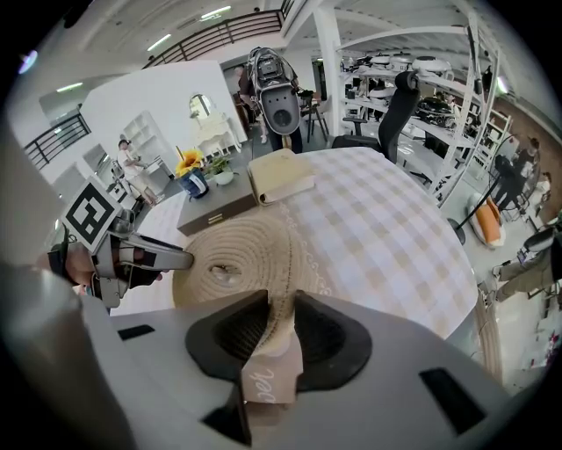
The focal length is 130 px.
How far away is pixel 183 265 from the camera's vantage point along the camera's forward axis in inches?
6.73

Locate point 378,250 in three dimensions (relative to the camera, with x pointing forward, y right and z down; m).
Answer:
(0.219, 0.185, 0.042)

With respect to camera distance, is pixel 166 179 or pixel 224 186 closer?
pixel 224 186

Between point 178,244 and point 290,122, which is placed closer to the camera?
point 178,244

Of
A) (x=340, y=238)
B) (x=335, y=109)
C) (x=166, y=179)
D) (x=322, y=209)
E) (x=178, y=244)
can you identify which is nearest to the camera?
(x=340, y=238)

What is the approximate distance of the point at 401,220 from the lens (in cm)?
23.8

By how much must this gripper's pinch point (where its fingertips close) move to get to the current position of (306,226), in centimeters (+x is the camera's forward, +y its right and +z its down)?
(18.0, 6.4, -5.6)

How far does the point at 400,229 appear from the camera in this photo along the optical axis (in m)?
0.227

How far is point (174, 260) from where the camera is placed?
0.520 feet

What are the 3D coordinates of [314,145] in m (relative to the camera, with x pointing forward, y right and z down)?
(2.094, 0.600, -1.456)

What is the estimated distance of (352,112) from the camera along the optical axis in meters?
2.264

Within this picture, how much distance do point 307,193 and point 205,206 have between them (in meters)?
0.283

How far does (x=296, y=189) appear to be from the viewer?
342 mm

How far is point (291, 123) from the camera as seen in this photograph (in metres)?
0.967

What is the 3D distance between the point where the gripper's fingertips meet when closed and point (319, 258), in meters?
0.153

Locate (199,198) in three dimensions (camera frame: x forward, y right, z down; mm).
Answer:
(371, -252, -92)

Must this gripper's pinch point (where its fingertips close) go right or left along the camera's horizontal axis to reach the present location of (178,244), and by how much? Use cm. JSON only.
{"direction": "left", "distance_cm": 30.3}

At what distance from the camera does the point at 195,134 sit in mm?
2381

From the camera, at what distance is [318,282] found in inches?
8.41

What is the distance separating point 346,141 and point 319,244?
88.9 cm

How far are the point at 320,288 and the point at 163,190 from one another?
4097 mm

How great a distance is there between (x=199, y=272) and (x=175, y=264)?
3.8cm

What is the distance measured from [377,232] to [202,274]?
0.325 m

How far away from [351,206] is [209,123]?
10.981 feet

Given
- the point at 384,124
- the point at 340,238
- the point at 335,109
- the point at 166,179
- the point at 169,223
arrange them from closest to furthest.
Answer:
1. the point at 340,238
2. the point at 169,223
3. the point at 384,124
4. the point at 335,109
5. the point at 166,179

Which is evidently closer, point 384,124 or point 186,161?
point 186,161

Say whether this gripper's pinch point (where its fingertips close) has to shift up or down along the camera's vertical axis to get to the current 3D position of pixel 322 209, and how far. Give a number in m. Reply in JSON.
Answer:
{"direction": "up", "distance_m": 0.096}
